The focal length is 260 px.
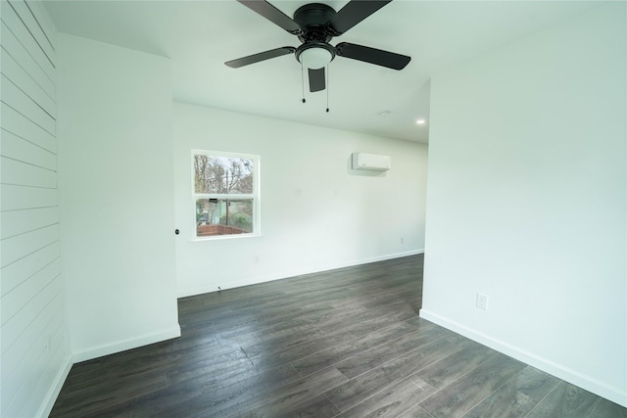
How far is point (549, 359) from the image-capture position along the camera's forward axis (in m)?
1.91

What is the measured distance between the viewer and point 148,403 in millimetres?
1623

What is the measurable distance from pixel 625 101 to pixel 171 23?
2.96m

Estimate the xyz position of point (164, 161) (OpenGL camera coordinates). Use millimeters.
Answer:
(-1316, 423, -2266)

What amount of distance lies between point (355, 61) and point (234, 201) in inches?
95.4

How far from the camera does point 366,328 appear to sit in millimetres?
2551

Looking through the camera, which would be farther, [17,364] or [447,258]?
[447,258]

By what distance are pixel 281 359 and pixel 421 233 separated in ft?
15.4

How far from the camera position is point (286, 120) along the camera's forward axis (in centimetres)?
397

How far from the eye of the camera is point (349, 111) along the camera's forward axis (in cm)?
356

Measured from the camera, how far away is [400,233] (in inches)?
215

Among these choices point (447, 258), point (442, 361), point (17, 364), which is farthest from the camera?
point (447, 258)

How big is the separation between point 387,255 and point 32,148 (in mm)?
5108

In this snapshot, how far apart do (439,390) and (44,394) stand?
2476 mm

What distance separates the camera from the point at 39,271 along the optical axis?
1.55m

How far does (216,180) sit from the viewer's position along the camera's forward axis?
3.58 metres

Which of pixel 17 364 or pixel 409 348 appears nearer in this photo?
pixel 17 364

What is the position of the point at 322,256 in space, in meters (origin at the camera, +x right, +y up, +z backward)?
(0.16, -0.83, -4.46)

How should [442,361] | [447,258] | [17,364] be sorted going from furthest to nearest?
[447,258] → [442,361] → [17,364]

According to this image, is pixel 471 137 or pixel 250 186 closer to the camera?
pixel 471 137

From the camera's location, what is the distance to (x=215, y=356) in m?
2.08

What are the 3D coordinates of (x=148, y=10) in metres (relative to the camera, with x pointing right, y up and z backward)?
(-1.07, 1.29, -1.67)

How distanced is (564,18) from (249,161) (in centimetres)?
340
